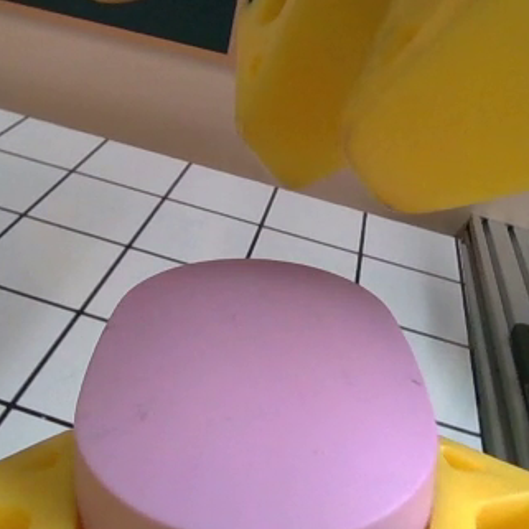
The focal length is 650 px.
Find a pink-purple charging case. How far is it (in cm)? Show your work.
Pixel: (256, 432)
Endpoints: (76, 443), (437, 443)
Apparent size = 437 - 76 = 361 px
True size ~ 3.6 cm
Distance = focal length * true size / apparent size = 650 * 3.6 / 361 = 6.5 cm
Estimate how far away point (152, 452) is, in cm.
6.2
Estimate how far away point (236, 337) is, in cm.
7.7
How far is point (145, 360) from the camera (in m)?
0.073
